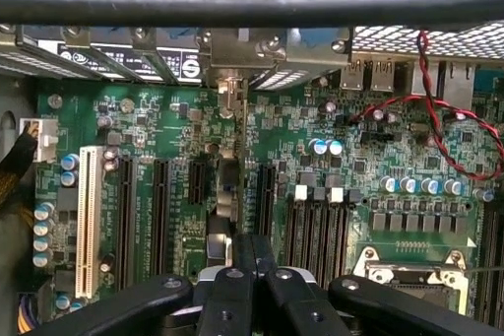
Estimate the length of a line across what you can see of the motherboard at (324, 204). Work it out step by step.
Physical size ≈ 27.6 cm
Edge pixels: (35, 199), (488, 207)
Size in pixels = sqrt((488 - 35)^2 + (207 - 199)^2) = 453 px
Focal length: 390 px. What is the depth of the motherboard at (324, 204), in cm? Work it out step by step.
Distance = focal length * physical size / size in pixels = 390 * 27.6 / 453 = 23.8 cm
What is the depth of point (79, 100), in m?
0.227
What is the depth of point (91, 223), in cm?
21.8
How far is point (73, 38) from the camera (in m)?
0.117
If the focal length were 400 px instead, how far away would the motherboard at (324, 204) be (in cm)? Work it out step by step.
Distance = focal length * physical size / size in pixels = 400 * 27.6 / 453 = 24.4 cm
